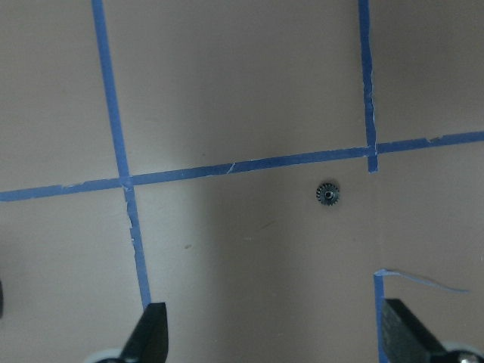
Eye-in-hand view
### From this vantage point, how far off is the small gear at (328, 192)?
348 mm

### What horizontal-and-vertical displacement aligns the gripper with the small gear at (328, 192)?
70 mm right; 27 mm up

